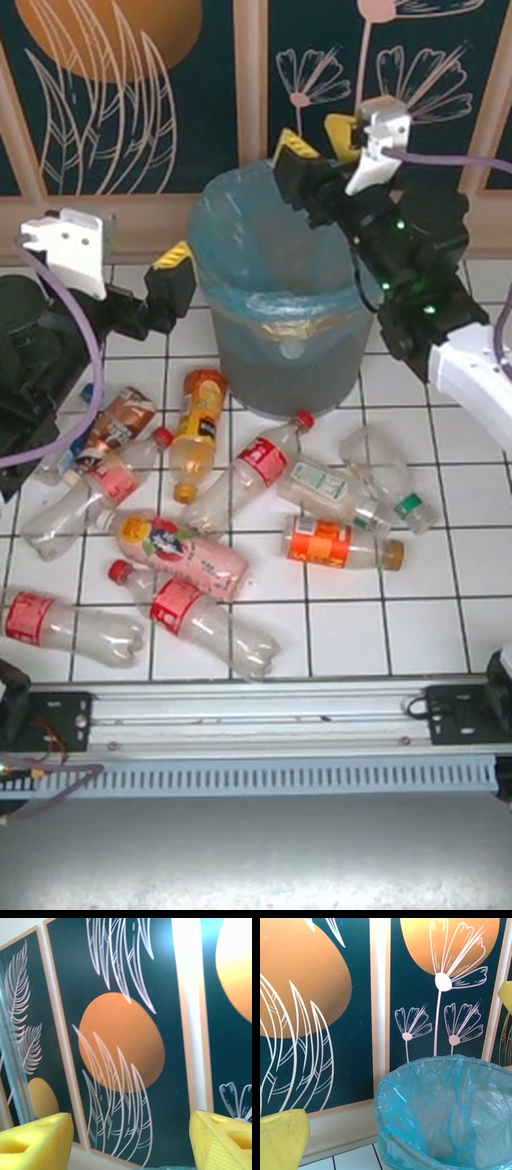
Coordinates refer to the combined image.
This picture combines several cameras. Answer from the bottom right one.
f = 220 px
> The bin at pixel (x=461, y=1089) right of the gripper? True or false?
true
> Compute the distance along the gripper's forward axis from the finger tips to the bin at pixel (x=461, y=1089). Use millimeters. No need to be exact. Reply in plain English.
288 millimetres more.
